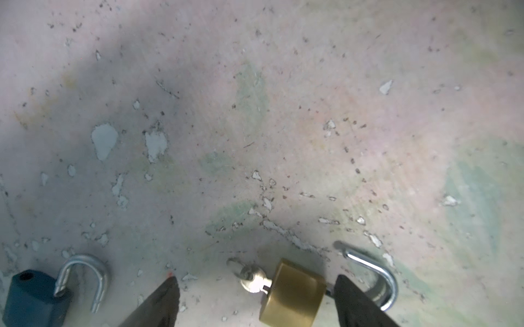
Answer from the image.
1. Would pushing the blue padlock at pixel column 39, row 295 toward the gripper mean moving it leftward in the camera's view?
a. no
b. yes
a.
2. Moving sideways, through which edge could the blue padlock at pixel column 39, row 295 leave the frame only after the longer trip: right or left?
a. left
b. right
b.
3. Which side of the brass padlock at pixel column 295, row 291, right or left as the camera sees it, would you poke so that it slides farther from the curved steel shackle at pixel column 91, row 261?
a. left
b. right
a.
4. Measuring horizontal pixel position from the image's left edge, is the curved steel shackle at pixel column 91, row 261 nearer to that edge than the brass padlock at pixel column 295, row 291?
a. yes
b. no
a.
